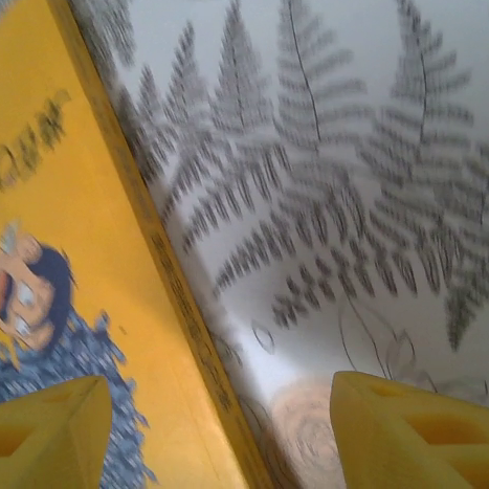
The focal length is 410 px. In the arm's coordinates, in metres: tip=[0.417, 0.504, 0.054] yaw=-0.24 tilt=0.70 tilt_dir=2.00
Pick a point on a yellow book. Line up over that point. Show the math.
Yellow book: at (31, 271)
Where the gripper would land: (270, 364)
Gap right in the image ≈ -0.087 m
Gap up in the image ≈ 0.030 m
Image right, in the arm's axes = (cos(yaw), sin(yaw)) = (cos(-0.24), sin(-0.24)) = (0.971, -0.238)
Image up, in the arm's axes = (-sin(yaw), cos(yaw)) = (0.238, 0.971)
Move = gap right × image right + gap up × image up = -0.087 × (0.971, -0.238) + 0.030 × (0.238, 0.971) = (-0.077, 0.050) m
Target = tip + move = (0.417, 0.504) + (-0.077, 0.050) = (0.340, 0.554) m
Length of the move = √((-0.077)² + 0.050²) = 0.092 m
Lined up before moving (within 0.02 m)? 0.092 ≥ 0.02, so no
